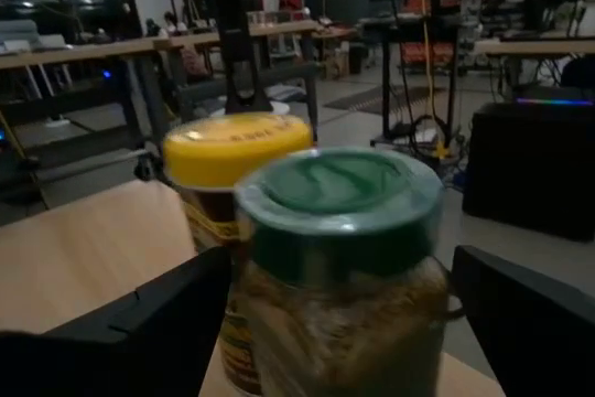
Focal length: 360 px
**Question:** Along the approach direction, how far must the gripper still advance to reach the yellow lid seen at (219, 148)?
**Answer:** 1.5 cm

**Question:** aligned with the yellow lid seen at (219, 148) within 2 cm?
**Answer:** no

**Question:** Across and up/down, how far is the green lid seen at (366, 231) from where the TCP is pointing?
**Answer:** 0.2 cm right, 2.3 cm up

**Question:** Could you estimate how far the green-lidded jar seen at (344, 287) is from the fingertips of the gripper?
**Answer:** 3.0 cm

**Question:** If I'm looking through this camera, how far away is the green lid seen at (366, 231)?
**Answer:** 7.5 cm

